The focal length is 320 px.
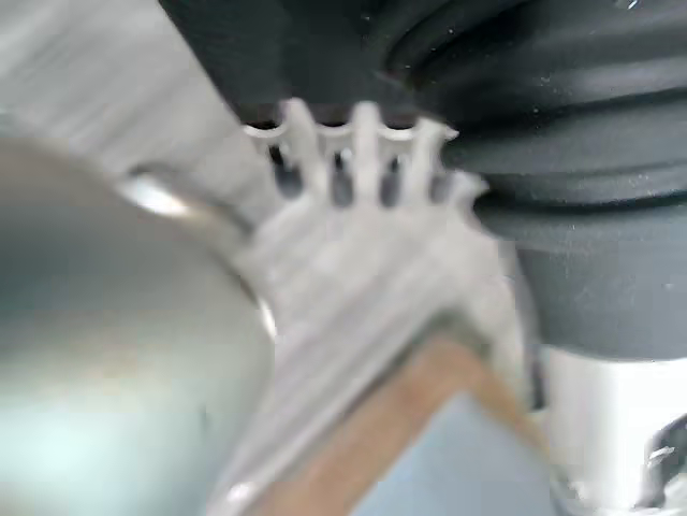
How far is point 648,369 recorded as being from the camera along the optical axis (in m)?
0.073

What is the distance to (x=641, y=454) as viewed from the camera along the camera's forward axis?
8.9 centimetres

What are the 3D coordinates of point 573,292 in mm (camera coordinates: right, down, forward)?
(50, 5, 73)

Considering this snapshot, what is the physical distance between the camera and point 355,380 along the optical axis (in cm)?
65.6

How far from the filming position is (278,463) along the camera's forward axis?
0.634 metres

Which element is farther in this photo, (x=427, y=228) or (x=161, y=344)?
(x=427, y=228)

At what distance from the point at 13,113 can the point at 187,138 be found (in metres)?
0.203

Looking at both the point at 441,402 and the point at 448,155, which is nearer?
the point at 448,155

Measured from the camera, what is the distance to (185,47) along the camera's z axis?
450 millimetres

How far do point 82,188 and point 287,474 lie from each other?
0.655 metres

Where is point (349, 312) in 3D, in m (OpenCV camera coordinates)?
(-0.008, 0.084, 0.621)

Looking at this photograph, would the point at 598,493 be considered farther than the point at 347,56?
Yes

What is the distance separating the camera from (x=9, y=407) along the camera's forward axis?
89 millimetres

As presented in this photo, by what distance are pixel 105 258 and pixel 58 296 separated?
0.073 ft

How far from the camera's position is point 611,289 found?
67 millimetres

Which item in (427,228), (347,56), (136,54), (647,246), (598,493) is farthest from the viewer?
(427,228)

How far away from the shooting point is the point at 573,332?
0.080 metres

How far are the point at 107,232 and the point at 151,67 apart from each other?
0.441m

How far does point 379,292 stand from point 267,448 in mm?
365

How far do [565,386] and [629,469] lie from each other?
0.037 meters

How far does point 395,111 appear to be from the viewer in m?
0.111

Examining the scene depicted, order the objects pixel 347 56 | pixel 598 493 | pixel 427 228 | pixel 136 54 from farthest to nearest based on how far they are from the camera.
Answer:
pixel 427 228 → pixel 136 54 → pixel 598 493 → pixel 347 56

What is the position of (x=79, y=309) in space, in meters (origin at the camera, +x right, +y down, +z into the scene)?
(-0.093, 0.014, 0.110)
